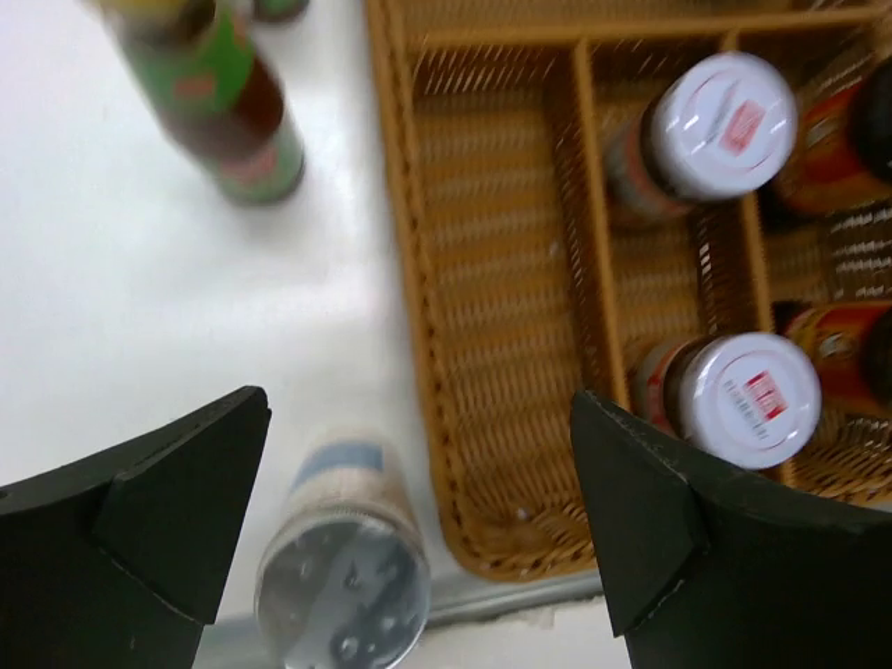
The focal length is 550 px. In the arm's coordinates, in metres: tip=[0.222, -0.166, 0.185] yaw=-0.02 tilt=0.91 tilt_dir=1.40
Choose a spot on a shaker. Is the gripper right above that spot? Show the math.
Shaker: pixel (342, 577)
Spot straight below the gripper: (372, 372)
Gap right in the picture ≈ -0.020 m
Gap up in the picture ≈ -0.058 m
Picture right, in the arm's axes = (cos(yaw), sin(yaw)) = (cos(-0.02), sin(-0.02)) = (1.000, -0.020)
Picture up, in the arm's axes = (-sin(yaw), cos(yaw)) = (0.020, 1.000)
Move = gap right · picture right + gap up · picture up = -0.020 · (1.000, -0.020) + (-0.058) · (0.020, 1.000) = (-0.021, -0.058) m
Goal = tip + move = (0.222, -0.166) + (-0.021, -0.058) = (0.201, -0.224) m
Length of the move = √((-0.021)² + (-0.058)²) = 0.062 m
Lined up (within 0.02 m)? 0.062 ≥ 0.02, so no
